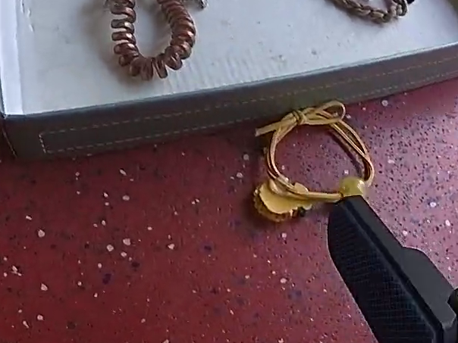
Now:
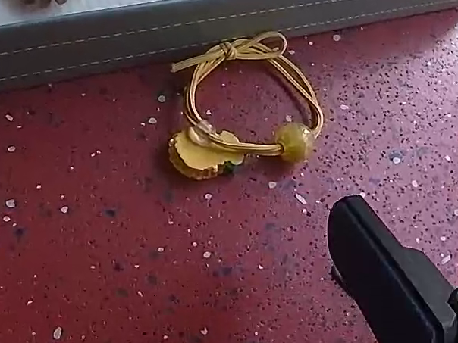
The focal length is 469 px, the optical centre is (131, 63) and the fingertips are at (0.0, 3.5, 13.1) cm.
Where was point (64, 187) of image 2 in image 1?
[170, 228]
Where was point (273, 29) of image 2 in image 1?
[334, 99]
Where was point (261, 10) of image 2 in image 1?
[325, 85]
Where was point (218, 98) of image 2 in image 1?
[291, 156]
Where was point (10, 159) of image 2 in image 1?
[125, 206]
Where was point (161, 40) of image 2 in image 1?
[245, 110]
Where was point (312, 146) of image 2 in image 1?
[365, 194]
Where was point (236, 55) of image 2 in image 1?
[305, 121]
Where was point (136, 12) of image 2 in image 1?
[233, 92]
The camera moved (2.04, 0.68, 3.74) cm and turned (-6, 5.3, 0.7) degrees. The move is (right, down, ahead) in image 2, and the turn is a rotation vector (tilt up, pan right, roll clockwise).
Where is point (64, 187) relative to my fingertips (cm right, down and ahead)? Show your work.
Same point in image 1: (170, 228)
Lens distortion: small
Corrected for the turn = (170, 228) rotated by (6, -5.3, -0.7) degrees = (128, 174)
Shift in x = 128 - 64 = 64 px
Pixels from centre = 128 - 131 = -3 px
Depth = (focal length * move right - pixels from centre * move ahead) / shift = (469 * 2.04 - (-3) * 3.74) / 64 = (956.76 - (-11.22)) / 64 = 967.98 / 64 = 15.1 cm
Right of the camera = (x - centre x) * depth / focal length = (64 - 131) * 15.1 / 469 = -2.2 cm
Down from the camera = (y - centre y) * depth / focal length = (187 - 63) * 15.1 / 469 = 4.0 cm
From the fingertips = (right, down, depth) - fingertips = (-2.2, 4.0, 15.1) - (0.0, 3.5, 13.1) = (-2.2, 0.5, 2.0) cm
Would the fingertips close on that exact spot? no
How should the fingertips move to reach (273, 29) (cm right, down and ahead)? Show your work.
Same point in image 1: (334, 99)
Lens distortion: too large to triangulate
Depth by eye ~ 16.9 cm
Right of the camera ~ 5.3 cm
Down from the camera ~ -1.3 cm
From the fingertips = (right, down, depth) - fingertips = (5.3, -1.3, 16.9) - (0.0, 3.5, 13.1) = (5.3, -4.8, 3.8) cm
Would the fingertips close on that exact spot? no
